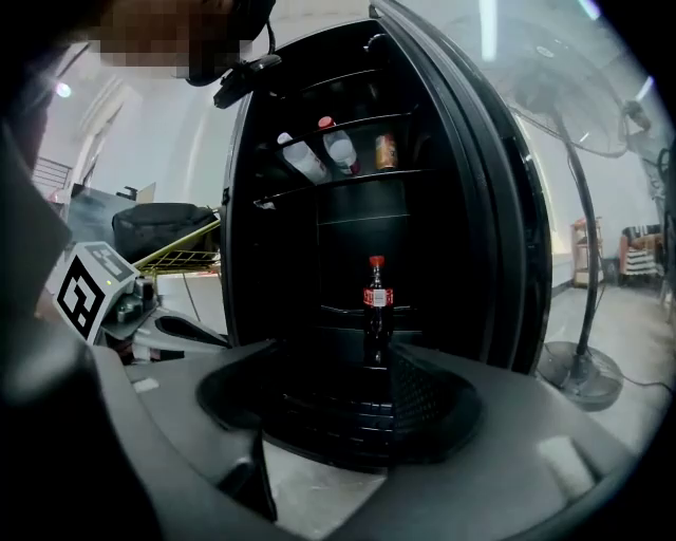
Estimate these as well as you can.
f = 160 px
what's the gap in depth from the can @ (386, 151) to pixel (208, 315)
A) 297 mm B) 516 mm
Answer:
A
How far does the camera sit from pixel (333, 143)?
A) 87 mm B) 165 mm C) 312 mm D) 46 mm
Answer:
C
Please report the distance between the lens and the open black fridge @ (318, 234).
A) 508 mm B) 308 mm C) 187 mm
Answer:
A
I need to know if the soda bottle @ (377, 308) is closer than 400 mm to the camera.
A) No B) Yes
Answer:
B
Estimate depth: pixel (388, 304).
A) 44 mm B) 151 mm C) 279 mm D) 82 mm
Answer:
C
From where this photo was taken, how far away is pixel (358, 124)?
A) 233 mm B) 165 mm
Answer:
A
